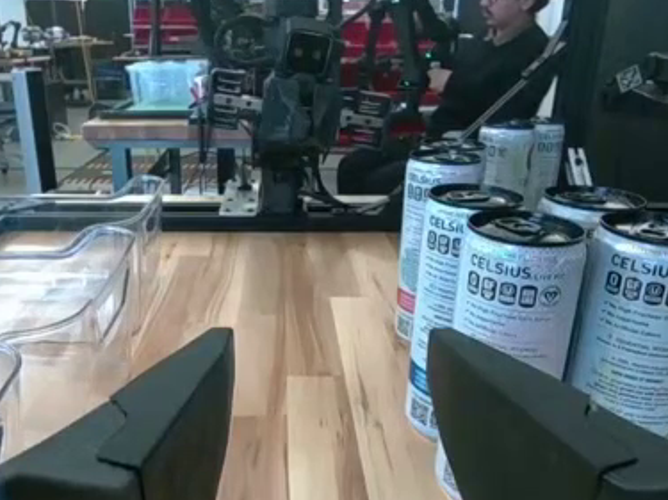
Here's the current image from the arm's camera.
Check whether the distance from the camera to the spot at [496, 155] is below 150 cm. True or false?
true
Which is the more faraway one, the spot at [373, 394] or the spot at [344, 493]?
the spot at [373, 394]
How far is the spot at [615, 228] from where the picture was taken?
~28 cm
